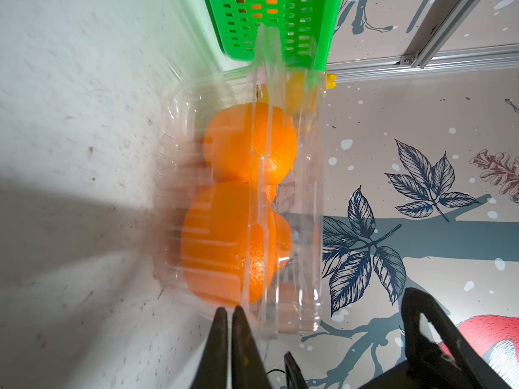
the green basket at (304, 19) separation from fingertips ... 18.7 cm
